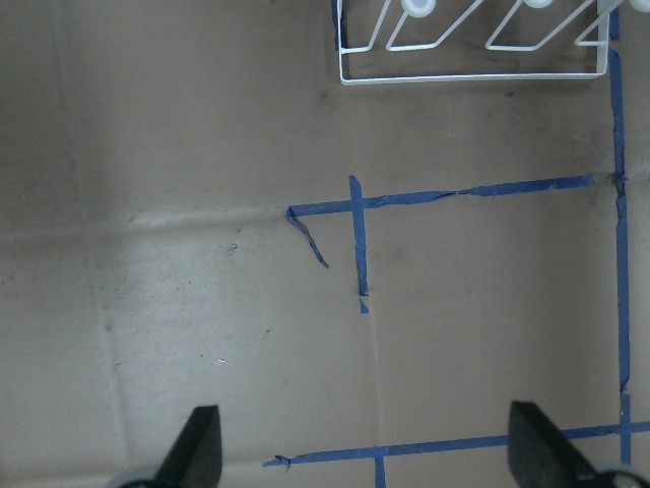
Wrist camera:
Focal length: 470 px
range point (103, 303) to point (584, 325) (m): 0.456
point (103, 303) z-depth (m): 0.442
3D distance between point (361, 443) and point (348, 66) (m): 0.356
